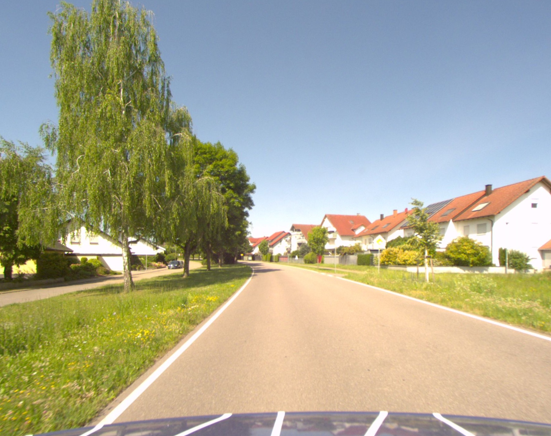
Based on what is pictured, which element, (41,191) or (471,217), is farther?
(471,217)

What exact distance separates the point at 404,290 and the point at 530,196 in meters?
32.1

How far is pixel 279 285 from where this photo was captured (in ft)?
56.8

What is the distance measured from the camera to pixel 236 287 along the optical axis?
16307mm

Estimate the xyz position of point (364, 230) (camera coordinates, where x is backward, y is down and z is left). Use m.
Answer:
(-70.59, 3.17, -20.80)

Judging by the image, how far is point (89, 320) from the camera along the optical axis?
24.3 feet

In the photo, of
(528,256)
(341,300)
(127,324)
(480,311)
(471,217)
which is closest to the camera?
(127,324)

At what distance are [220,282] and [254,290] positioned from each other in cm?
703

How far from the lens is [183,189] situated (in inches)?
732

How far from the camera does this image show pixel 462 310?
27.3 ft

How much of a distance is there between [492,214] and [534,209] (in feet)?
17.7

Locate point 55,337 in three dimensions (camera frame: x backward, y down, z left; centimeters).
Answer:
(-503, 205, 377)

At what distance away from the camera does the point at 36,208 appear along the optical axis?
1478 centimetres

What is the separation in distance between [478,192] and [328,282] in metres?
34.8

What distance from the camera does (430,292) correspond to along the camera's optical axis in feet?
38.7

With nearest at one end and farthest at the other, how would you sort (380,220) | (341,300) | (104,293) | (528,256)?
(341,300) < (104,293) < (528,256) < (380,220)

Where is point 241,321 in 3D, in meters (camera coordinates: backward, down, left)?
(-7.73, 2.75, 0.90)

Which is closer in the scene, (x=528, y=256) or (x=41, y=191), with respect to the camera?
(x=41, y=191)

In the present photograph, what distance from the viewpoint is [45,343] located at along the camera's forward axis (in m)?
5.50

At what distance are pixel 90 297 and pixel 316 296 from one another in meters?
12.8

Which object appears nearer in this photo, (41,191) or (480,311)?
(480,311)

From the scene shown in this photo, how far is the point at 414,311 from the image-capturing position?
8463mm

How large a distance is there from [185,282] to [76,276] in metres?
16.2
